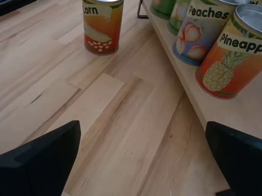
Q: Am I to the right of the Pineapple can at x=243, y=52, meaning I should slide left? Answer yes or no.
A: No.
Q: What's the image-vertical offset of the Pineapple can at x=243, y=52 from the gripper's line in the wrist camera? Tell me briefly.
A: Approximately 0.039 m up.
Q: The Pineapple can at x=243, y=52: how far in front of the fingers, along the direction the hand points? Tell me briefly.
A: 0.102 m more.
